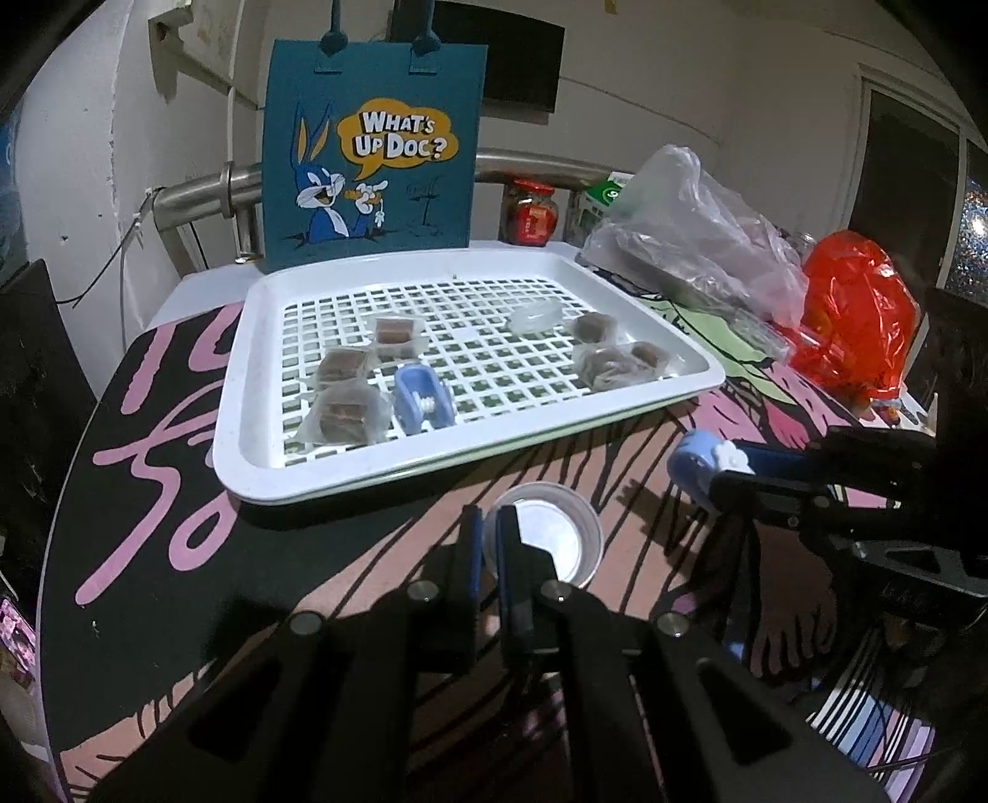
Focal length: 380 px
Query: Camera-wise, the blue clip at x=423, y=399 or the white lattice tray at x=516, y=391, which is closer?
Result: The blue clip
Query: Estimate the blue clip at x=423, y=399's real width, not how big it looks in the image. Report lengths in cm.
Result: 2.7 centimeters
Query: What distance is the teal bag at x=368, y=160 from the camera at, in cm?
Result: 35.3 centimeters
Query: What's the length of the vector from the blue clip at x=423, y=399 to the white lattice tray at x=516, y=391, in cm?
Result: 6.4 centimeters
